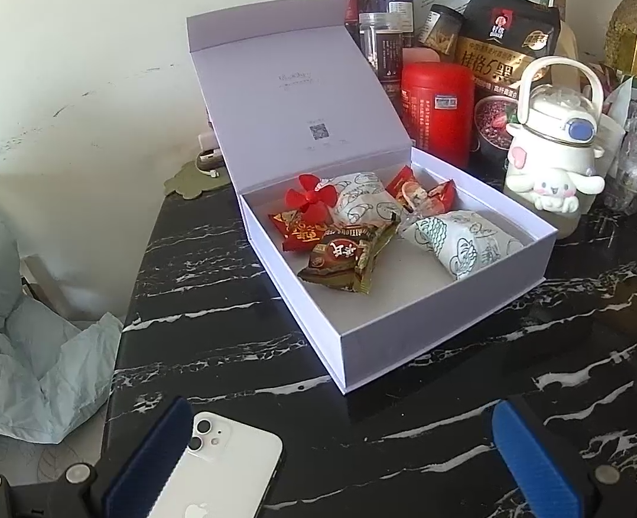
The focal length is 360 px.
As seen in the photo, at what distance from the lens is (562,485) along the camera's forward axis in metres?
0.055

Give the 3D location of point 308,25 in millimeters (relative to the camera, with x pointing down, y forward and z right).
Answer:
(-332, 440, -20)

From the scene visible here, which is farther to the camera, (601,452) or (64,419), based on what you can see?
(64,419)

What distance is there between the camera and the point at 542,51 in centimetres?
34.3

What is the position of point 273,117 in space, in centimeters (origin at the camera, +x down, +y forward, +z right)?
(-16.3, 39.7, -5.4)

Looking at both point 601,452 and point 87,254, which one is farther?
point 87,254

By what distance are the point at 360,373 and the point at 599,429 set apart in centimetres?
18.4

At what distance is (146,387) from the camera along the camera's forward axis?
0.260m

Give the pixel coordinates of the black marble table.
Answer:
[415,501]

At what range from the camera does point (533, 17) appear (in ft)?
1.099

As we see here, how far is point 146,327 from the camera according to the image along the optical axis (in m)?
0.316

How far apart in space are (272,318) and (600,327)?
296mm

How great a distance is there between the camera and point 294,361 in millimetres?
269

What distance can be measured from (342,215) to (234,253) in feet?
0.408

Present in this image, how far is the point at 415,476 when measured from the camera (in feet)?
0.611

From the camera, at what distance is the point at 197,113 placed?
590 millimetres

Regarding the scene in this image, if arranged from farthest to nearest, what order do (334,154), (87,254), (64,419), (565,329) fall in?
(87,254)
(64,419)
(334,154)
(565,329)

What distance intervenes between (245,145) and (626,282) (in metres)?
0.443
